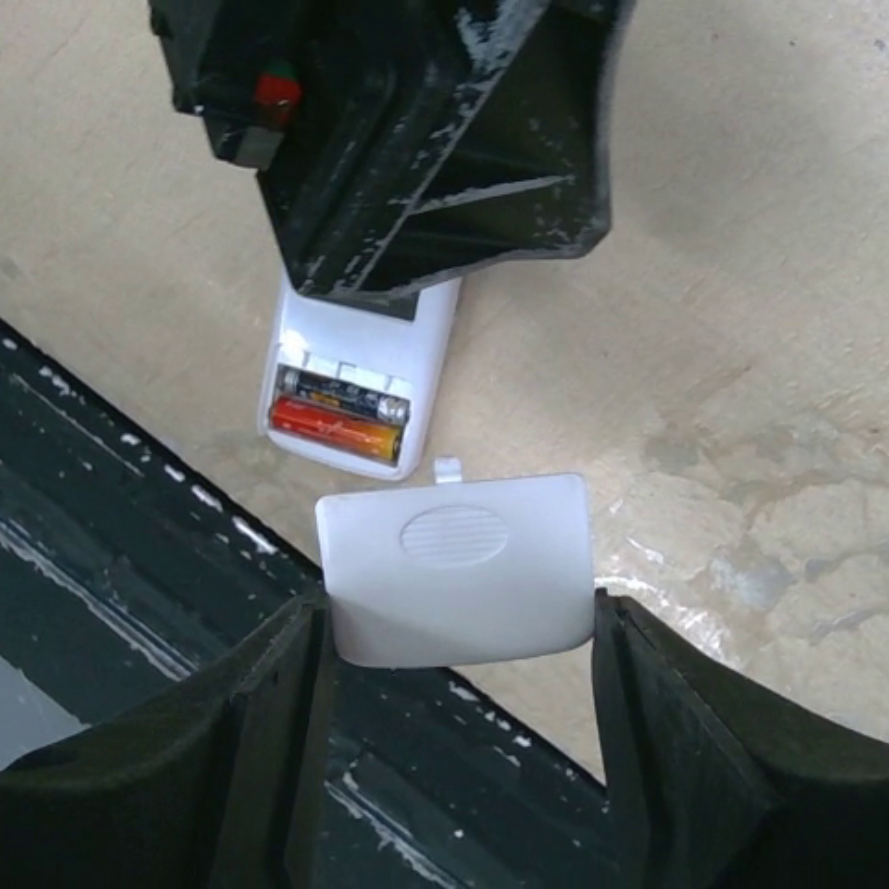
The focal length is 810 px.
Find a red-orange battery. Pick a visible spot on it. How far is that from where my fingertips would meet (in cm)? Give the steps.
Where the fingertips would meet: pixel (468, 598), depth ≈ 14.8 cm
Red-orange battery: pixel (362, 436), depth ≈ 25.1 cm
Ahead = object depth - fingertip depth = 25.1 - 14.8 = 10.3 cm
Right of the fingertips ≈ -3.4 cm
Down from the fingertips ≈ -3.2 cm
Total distance = √(ahead² + right² + down²) = √(10.3² + (-3.4)² + (-3.2)²) = 11.3 cm
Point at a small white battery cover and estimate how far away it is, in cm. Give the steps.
Location: (460, 556)
Edge pixels: (324, 576), (589, 546)
Apparent span = √((589 - 324)² + (576 - 546)²) = 267 px
Physical span ≈ 4.8 cm
Distance from the camera = focal length × physical span / apparent span = 810 × 4.8 / 267 = 14.6 cm
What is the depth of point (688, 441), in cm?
24.2
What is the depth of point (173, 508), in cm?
28.6
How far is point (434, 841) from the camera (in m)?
0.286
